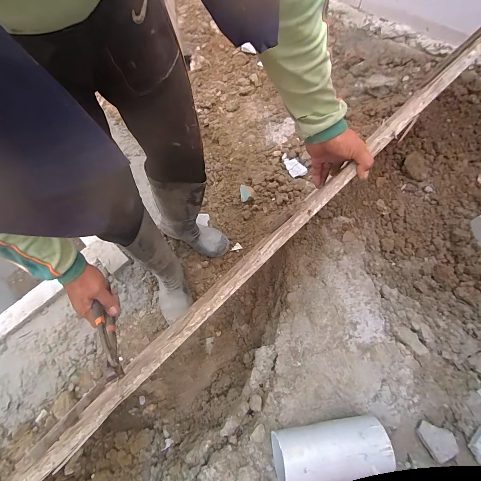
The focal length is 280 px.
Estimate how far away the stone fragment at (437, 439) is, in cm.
55.0
